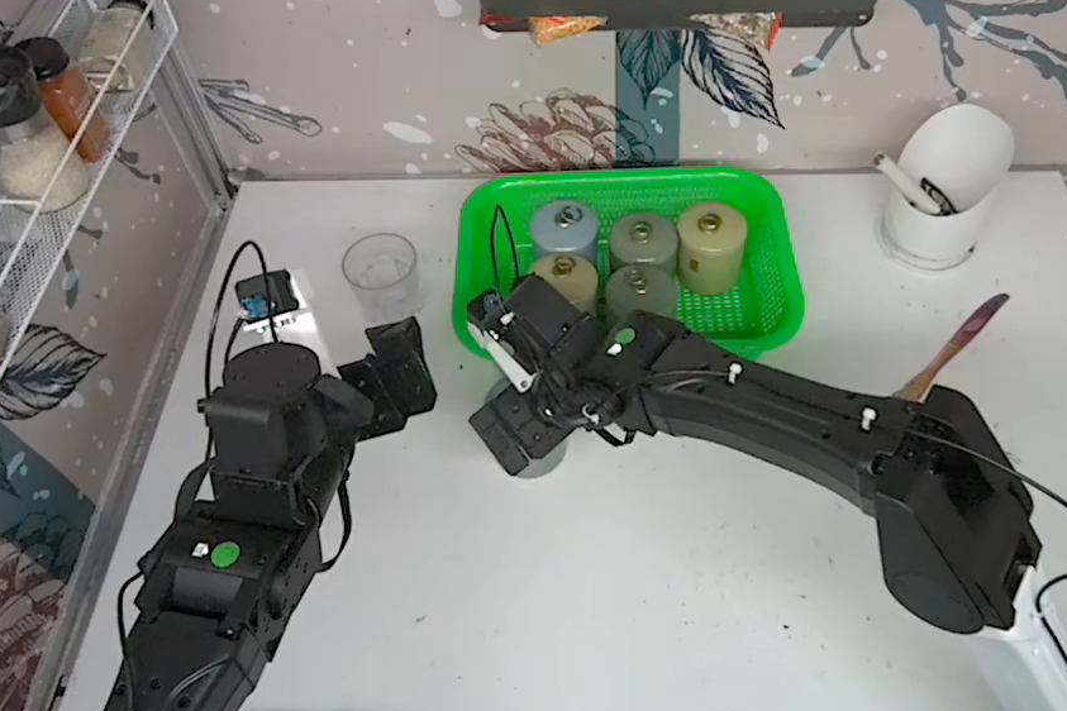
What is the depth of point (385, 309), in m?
1.064
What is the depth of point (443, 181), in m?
1.256
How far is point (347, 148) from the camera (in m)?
1.234
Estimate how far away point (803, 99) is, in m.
1.214
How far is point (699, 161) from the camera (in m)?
1.249
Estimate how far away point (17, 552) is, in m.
0.862
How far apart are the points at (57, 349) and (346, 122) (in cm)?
44.3
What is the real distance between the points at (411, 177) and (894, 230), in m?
0.640
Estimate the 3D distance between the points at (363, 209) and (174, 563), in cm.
73.5
